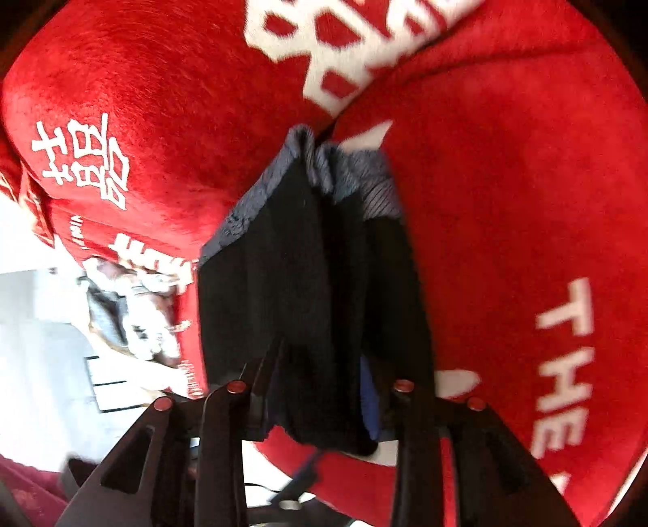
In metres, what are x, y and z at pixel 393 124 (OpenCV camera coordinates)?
(0.062, -0.126, 0.174)

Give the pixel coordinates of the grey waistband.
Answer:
(348,178)

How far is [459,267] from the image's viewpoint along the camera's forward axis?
0.15 metres

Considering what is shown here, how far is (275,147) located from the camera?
0.25 metres

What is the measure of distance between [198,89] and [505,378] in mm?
351

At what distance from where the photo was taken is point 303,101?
19.6 centimetres

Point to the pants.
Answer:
[299,283]

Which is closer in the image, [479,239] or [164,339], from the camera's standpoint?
[479,239]

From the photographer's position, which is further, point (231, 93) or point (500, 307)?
point (231, 93)

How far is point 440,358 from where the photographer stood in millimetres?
153

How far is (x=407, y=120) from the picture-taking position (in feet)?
0.54

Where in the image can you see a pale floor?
[36, 365]

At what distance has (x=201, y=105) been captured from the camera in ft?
0.63

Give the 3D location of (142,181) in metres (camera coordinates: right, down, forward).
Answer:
(-0.284, -0.152, 0.304)

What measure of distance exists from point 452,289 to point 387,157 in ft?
0.37

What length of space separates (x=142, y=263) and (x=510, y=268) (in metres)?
0.92

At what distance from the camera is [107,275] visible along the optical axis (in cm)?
66.6

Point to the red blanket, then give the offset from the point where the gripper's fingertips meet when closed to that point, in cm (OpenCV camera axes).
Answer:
(506, 194), offset (11.7, -8.8, -1.0)

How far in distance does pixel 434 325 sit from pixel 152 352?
1011 mm

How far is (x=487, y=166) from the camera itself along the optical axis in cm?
12.7

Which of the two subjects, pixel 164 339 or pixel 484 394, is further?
pixel 164 339
